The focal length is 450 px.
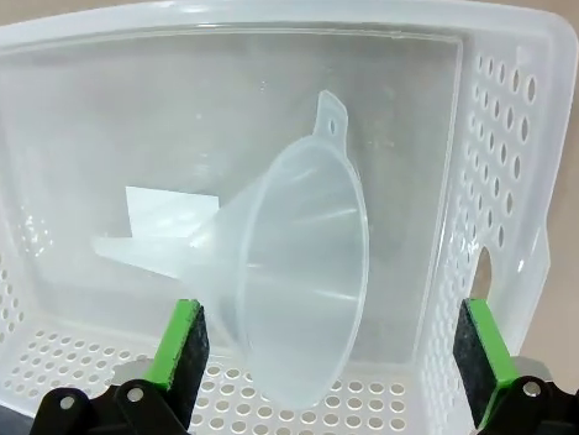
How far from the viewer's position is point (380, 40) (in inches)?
6.61

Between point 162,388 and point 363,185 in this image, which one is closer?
point 162,388

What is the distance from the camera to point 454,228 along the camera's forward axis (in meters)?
0.19

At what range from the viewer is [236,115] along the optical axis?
0.638ft

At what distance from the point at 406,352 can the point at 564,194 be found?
4.90 inches

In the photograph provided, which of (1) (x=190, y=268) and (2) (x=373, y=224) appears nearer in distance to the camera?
(2) (x=373, y=224)

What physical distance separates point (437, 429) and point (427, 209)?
0.363 feet

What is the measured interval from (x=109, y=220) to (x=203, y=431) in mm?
126

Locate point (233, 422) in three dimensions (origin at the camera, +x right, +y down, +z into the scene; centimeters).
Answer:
(-3.1, 11.0, 22.2)

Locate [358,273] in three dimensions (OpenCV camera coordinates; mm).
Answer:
(34, 28, 219)

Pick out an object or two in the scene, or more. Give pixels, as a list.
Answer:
- clear funnel (289, 266)

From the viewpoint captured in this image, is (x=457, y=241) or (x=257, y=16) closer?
(x=257, y=16)

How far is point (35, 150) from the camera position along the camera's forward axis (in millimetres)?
224

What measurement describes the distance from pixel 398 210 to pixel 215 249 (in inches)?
3.72

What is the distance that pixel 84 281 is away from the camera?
0.26m

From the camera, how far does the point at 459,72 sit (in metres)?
0.17

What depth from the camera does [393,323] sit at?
0.769ft

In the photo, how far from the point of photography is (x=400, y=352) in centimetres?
24.4
